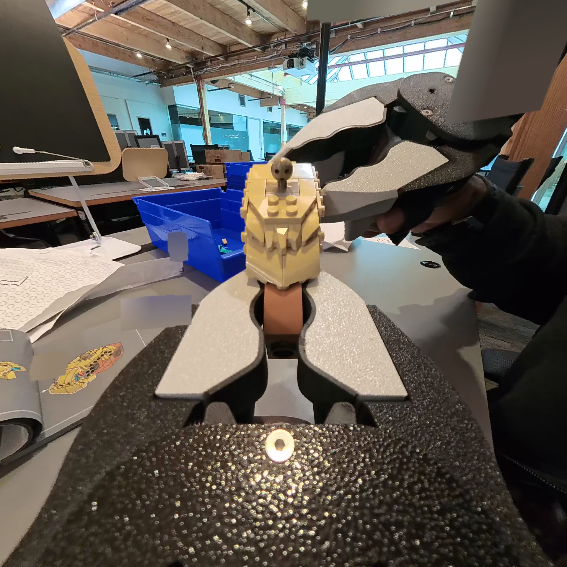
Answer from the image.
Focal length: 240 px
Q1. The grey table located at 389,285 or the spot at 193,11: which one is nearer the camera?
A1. grey table located at 389,285

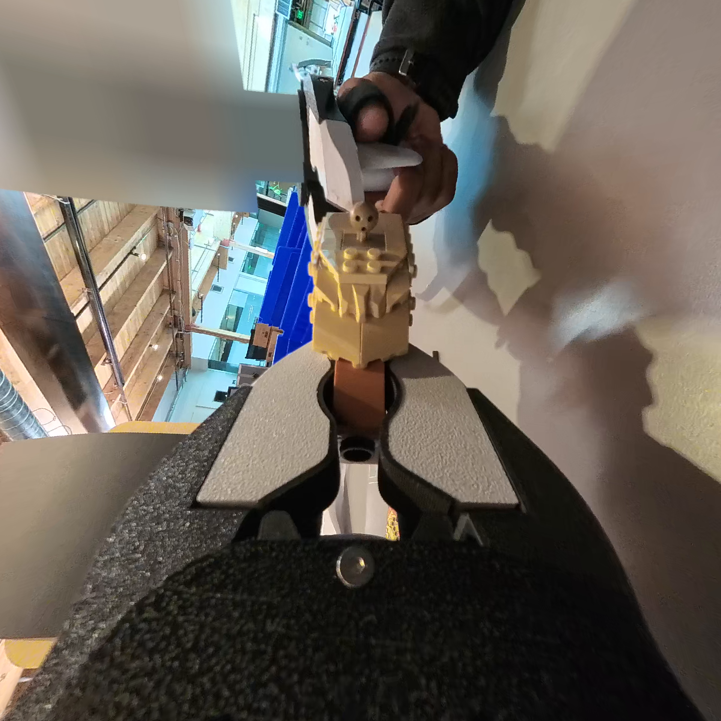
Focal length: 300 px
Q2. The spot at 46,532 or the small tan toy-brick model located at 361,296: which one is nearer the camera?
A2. small tan toy-brick model located at 361,296

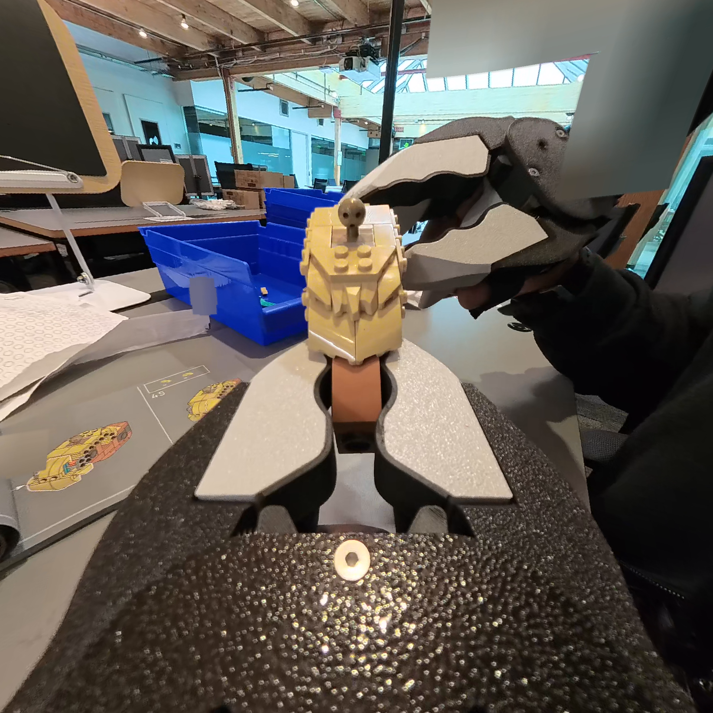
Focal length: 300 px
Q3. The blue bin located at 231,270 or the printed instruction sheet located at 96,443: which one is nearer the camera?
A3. printed instruction sheet

